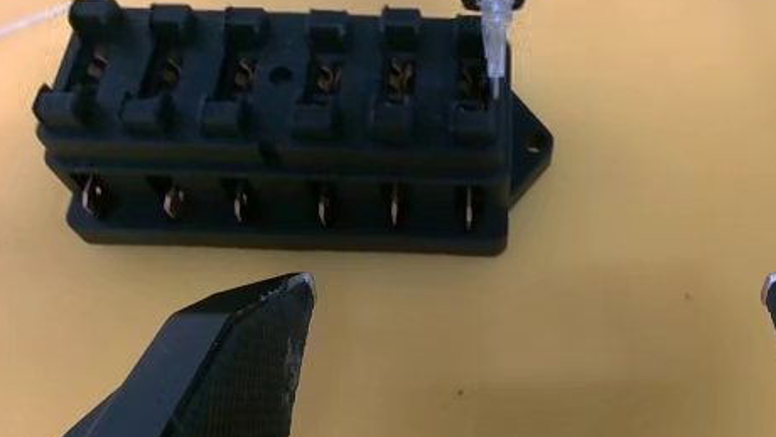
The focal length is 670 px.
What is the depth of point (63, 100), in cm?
11.4
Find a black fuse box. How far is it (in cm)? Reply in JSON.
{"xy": [235, 127], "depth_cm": 11.6}
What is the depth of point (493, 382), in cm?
12.2
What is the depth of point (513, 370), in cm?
12.3
